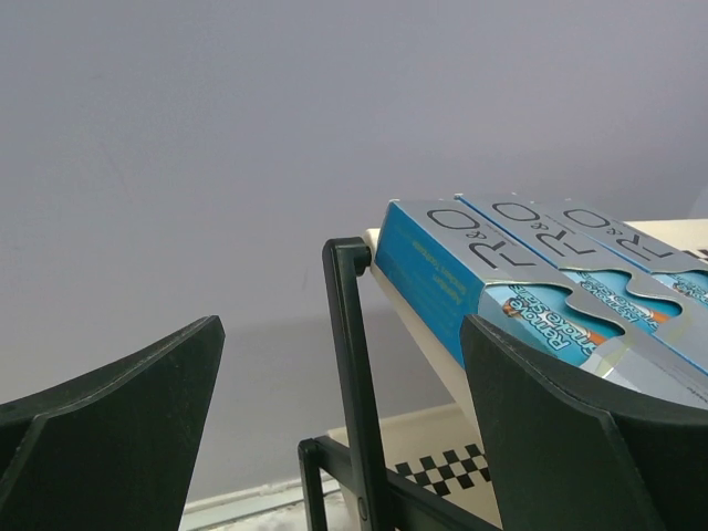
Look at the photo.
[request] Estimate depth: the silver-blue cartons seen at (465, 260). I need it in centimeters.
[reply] 19.0
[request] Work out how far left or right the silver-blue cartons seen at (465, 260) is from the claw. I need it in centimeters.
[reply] right: 5.4
